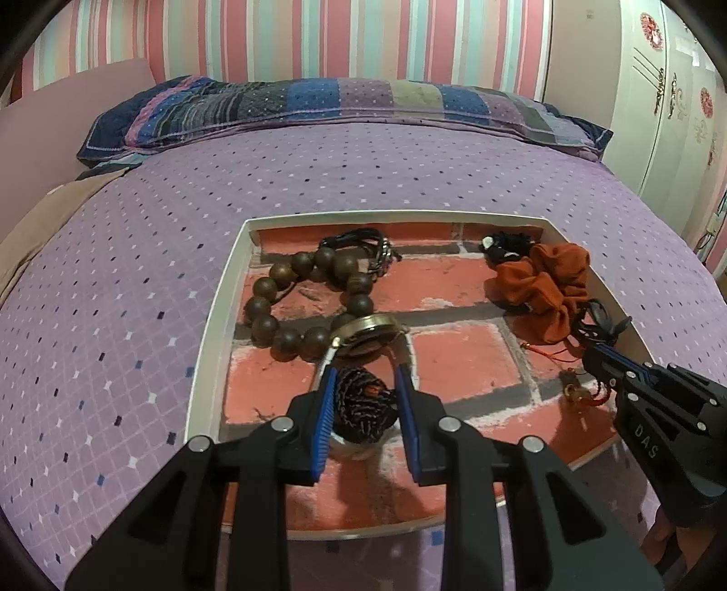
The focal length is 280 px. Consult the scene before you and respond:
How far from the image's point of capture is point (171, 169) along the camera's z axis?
1.610 ft

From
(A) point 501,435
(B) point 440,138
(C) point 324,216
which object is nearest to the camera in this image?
(A) point 501,435

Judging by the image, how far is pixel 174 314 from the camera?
201 mm

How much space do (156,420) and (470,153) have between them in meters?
0.701

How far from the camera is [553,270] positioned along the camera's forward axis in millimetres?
193

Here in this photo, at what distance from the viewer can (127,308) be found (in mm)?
202

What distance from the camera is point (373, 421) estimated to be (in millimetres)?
102

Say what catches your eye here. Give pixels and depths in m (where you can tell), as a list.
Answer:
- white-rimmed tray (218,318): 0.166 m
- dark braided cord bracelet (361,405)
- striped pillow (318,105): 0.691 m
- silver bangle (409,350)
- beige cloth (41,227)
- black strap bracelet (364,241)

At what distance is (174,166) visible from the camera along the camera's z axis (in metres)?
0.507

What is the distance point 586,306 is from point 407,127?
728mm

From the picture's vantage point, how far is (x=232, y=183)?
15.51 inches

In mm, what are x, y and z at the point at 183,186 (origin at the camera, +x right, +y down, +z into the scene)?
(-331, -206, 407)

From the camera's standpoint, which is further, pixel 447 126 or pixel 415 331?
pixel 447 126

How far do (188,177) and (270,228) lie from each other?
1.205 feet

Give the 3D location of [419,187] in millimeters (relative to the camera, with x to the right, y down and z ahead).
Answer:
(79, -155, 366)

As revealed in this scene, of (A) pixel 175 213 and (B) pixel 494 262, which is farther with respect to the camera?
(A) pixel 175 213

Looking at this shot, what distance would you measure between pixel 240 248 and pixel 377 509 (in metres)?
0.214

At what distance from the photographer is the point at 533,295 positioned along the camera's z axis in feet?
0.603
